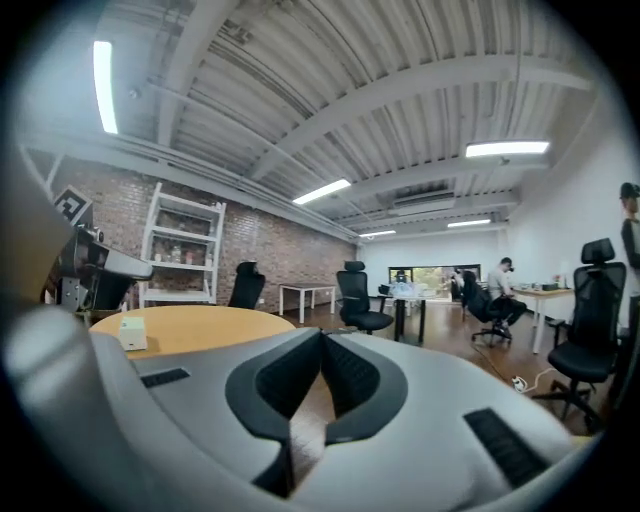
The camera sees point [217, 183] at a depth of 87.9 inches.
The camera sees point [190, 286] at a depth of 73.4 inches.
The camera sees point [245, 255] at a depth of 105.7 inches.
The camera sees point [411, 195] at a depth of 123.3 inches.
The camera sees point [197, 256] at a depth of 78.4 inches.
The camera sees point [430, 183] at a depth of 101.0 inches.
